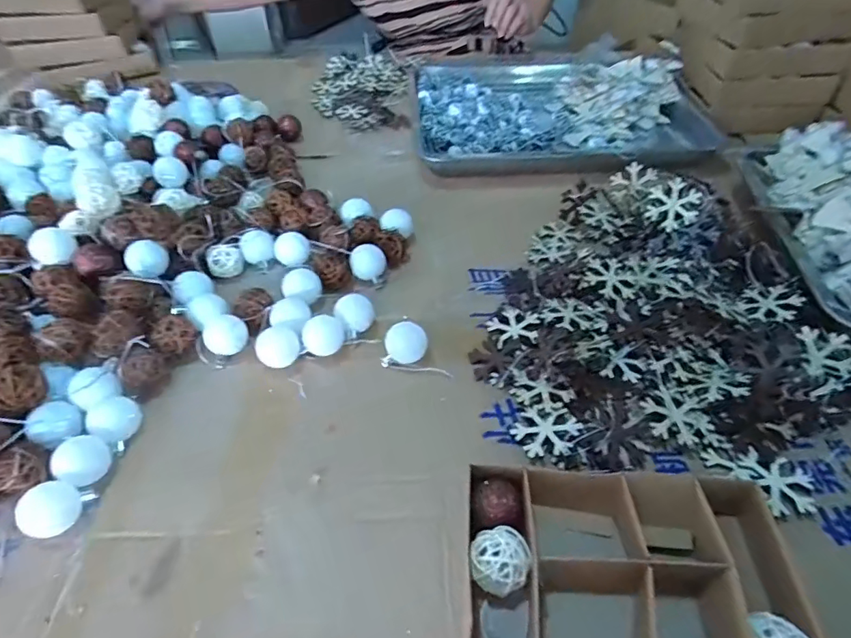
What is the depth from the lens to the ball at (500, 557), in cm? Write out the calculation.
Opposite edges: (500, 525), (500, 598)
True size across the line of sight ~ 4.9 cm
Size in the image = 598 - 525 = 73 px
Focal length ~ 510 px
Distance from the camera = focal length * true size / size in the image = 510 * 4.9 / 73 = 34.2 cm
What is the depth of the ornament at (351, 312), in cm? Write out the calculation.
Opposite edges: (343, 295), (367, 330)
True size across the line of sight ~ 4.2 cm
Size in the image = sqrt((367 - 343)**2 + (330 - 295)**2) = 42 px
Distance from the camera = focal length * true size / size in the image = 510 * 4.2 / 42 = 51.0 cm
